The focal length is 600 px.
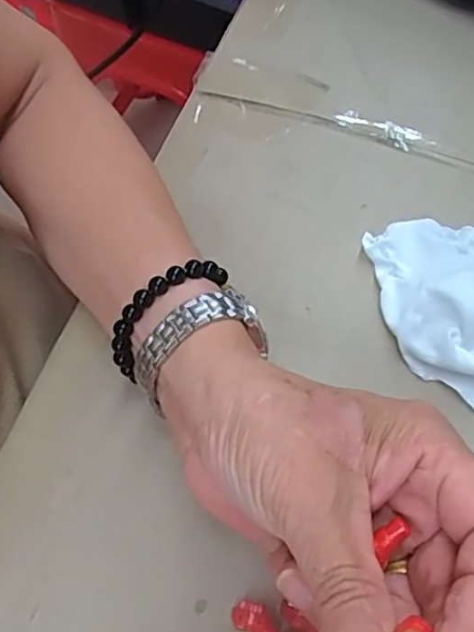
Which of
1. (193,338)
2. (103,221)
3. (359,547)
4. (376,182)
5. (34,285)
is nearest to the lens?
(359,547)

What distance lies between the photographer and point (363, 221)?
31.8 centimetres

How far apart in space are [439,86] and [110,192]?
0.681ft

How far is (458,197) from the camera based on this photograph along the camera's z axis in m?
0.32

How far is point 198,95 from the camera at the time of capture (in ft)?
1.20

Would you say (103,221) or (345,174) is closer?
(103,221)

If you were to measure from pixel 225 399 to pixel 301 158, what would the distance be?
179 mm

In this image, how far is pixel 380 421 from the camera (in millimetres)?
195

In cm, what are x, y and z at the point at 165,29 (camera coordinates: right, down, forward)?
(-7.9, -32.4, 68.5)

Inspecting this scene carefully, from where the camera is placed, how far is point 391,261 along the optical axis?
0.30 m

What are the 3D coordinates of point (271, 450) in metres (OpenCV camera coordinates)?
(0.011, 0.042, 0.190)

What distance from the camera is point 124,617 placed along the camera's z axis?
261mm

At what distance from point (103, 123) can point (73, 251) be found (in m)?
0.07

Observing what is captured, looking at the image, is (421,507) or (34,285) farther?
(34,285)

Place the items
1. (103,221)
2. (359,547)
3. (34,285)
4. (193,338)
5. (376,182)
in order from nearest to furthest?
(359,547)
(193,338)
(103,221)
(376,182)
(34,285)

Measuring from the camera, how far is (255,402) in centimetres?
20.0

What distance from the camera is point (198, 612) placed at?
0.26 meters

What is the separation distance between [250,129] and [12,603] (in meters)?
0.26

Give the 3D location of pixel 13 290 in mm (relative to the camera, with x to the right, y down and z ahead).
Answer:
(-130, -15, 369)

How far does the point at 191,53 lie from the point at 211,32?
0.229 ft

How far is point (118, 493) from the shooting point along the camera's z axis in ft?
0.92

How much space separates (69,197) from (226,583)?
18.7 centimetres

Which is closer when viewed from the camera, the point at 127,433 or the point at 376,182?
the point at 127,433
